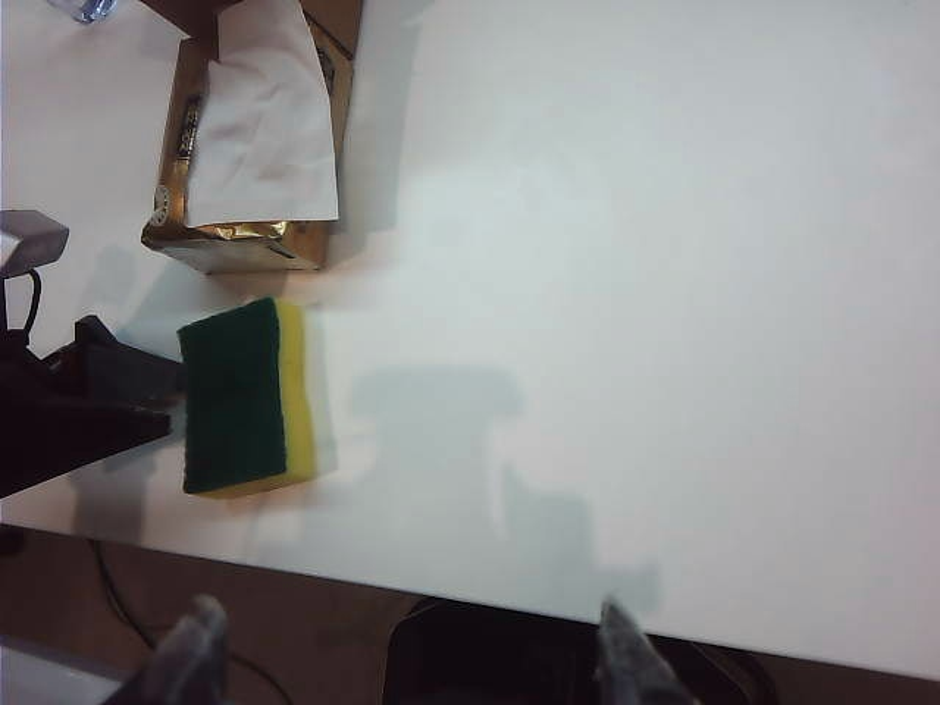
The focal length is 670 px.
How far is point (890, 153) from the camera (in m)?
0.29
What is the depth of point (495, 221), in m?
0.37
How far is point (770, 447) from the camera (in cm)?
28.9
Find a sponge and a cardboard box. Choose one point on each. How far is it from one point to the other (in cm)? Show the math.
Sponge: at (250, 432), depth ~ 37.1 cm
Cardboard box: at (288, 243), depth ~ 37.3 cm
Difference across the image ~ 10.7 cm
Depth difference = 37.3 - 37.1 = 0.2 cm
Total distance = sqrt(difference across the image**2 + depth difference**2) = sqrt(10.7**2 + 0.2**2) = 10.7 cm
